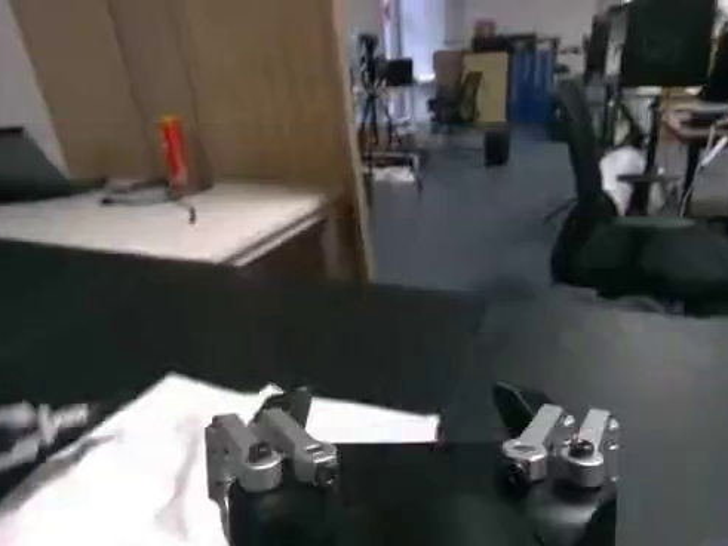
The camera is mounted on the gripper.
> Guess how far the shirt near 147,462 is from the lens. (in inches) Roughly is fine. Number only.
17
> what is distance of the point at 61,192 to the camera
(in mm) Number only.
1597
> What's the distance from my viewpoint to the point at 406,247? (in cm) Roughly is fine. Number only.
331
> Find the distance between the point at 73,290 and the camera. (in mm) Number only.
830
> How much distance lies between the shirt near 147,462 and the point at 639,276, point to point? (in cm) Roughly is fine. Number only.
155
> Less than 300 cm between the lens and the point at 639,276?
Yes.
